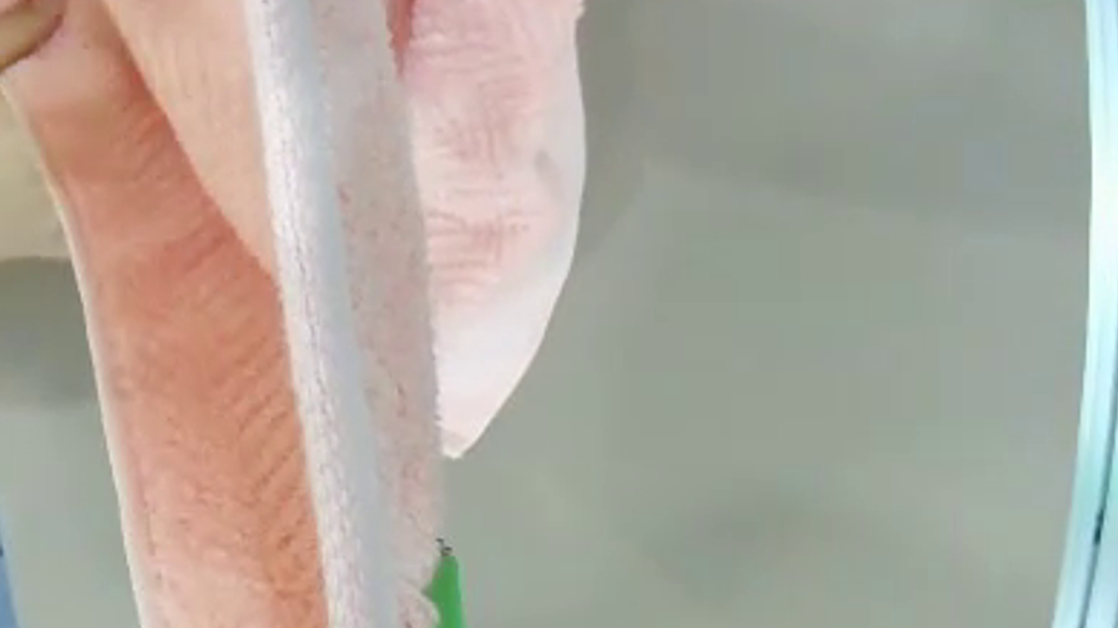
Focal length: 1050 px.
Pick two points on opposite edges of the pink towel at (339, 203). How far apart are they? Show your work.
Real span ≈ 22.2 cm
Edges: (58, 191), (574, 214)
Span in pixels = sqrt((574 - 58)^2 + (214 - 191)^2) = 517 px
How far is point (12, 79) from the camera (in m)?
0.43
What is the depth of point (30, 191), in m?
0.43
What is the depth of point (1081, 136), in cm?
41.5
